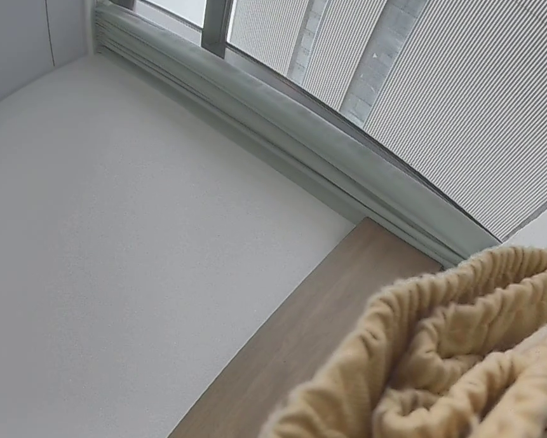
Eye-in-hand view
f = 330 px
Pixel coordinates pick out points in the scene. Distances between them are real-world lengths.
[request] What is the direct line distance between point (366, 150) and point (129, 121)?
[reply] Close to 1.15 m.
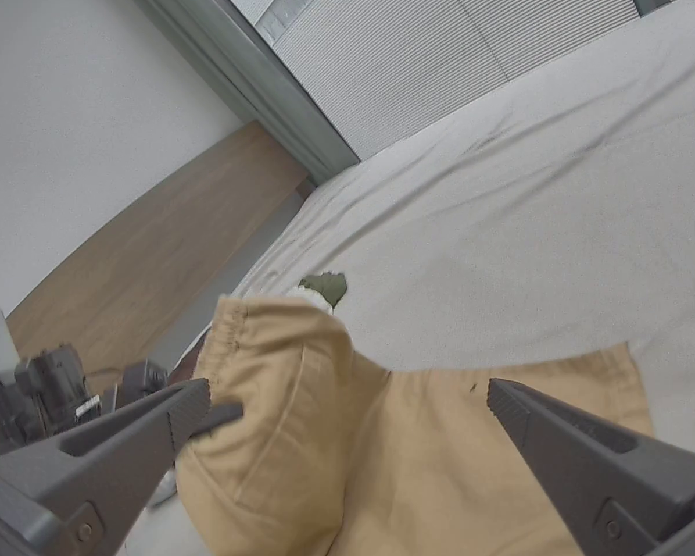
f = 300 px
[request] What is the direct line distance between point (71, 238) and point (472, 314)?
[reply] Close to 1.15 m.
